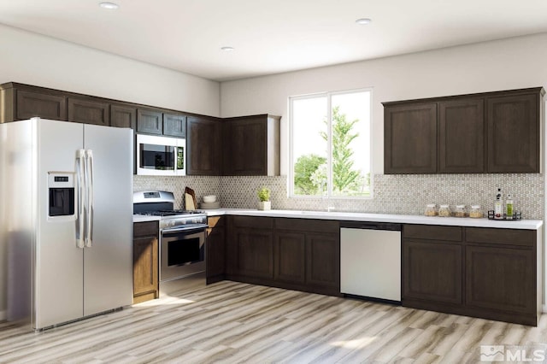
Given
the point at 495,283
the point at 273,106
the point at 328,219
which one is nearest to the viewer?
the point at 495,283

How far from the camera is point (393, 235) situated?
4.95 metres

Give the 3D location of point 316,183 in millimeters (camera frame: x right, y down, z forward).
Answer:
(570, 17, 6363)

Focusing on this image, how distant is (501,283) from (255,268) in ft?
9.24

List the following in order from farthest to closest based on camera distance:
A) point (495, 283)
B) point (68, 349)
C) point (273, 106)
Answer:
point (273, 106)
point (495, 283)
point (68, 349)

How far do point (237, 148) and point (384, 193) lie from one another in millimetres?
2159

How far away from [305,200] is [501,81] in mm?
2698

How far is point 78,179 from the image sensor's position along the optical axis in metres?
4.39

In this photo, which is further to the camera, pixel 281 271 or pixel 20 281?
pixel 281 271

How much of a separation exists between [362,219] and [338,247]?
1.44 ft

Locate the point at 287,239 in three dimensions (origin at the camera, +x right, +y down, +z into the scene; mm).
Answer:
(168, 688, 5746)

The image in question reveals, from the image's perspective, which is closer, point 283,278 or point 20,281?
point 20,281

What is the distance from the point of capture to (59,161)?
4.27 metres

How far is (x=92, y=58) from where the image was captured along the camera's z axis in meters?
5.43

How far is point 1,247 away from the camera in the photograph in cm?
445

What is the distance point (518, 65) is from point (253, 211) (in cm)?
341

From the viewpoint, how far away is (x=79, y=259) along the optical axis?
4402 mm

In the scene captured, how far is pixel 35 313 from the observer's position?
412cm

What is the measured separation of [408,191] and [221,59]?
2730mm

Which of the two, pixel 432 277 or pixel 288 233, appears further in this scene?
pixel 288 233

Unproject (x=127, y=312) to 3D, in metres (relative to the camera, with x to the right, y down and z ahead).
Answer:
(-1.44, 1.29, 4.77)

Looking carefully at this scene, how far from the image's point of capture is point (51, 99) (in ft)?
15.4

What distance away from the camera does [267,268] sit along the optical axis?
5.91 m
